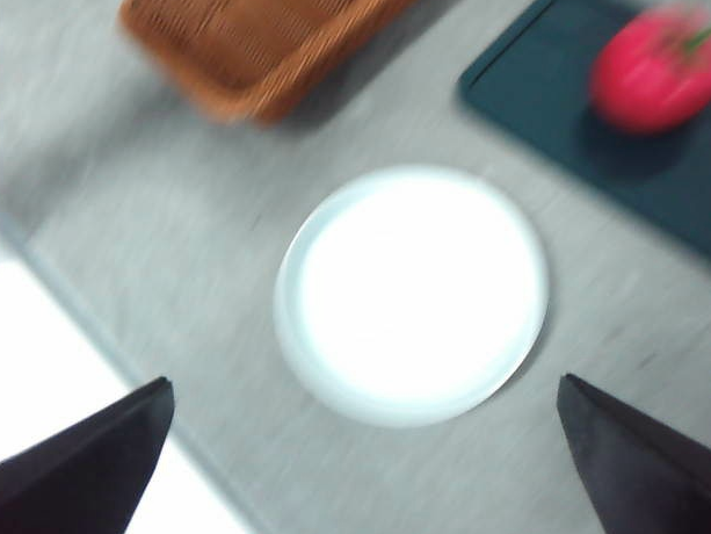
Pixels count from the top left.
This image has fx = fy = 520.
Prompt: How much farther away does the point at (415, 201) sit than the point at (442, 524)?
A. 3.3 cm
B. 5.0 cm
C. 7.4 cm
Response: C. 7.4 cm

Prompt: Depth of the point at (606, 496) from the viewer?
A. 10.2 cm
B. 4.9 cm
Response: A. 10.2 cm

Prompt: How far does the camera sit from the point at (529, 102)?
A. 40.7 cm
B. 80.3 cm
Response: A. 40.7 cm

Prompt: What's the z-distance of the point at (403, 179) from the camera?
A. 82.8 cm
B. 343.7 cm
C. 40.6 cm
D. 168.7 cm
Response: C. 40.6 cm

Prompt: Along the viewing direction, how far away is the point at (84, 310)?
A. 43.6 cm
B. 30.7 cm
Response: A. 43.6 cm

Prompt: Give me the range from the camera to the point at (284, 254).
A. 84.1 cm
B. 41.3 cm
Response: B. 41.3 cm

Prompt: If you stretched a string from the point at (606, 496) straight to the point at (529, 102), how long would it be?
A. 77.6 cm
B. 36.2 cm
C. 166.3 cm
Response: B. 36.2 cm

